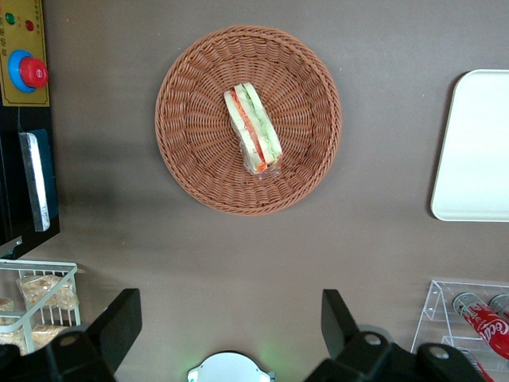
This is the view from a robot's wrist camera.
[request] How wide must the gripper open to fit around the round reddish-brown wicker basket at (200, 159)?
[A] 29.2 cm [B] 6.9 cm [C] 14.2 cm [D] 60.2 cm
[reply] [A] 29.2 cm
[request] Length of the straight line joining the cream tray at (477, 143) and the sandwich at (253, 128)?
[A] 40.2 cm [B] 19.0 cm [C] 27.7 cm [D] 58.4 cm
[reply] [A] 40.2 cm
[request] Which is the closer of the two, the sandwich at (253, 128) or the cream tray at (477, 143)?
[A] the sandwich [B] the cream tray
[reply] [A] the sandwich
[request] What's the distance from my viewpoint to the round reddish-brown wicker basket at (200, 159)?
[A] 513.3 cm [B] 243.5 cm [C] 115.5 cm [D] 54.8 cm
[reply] [D] 54.8 cm
